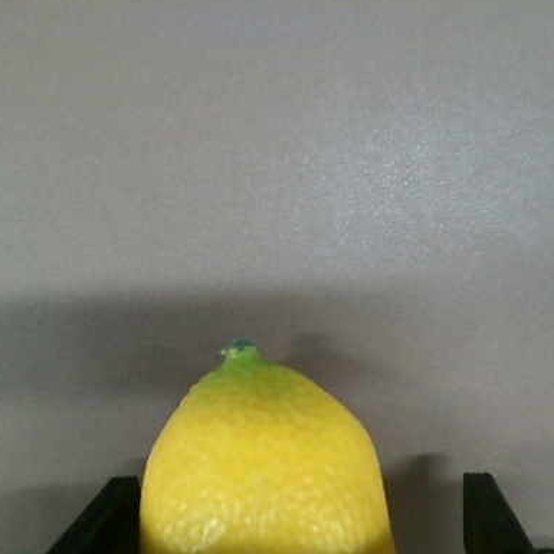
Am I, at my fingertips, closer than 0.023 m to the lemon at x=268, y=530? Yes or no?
No
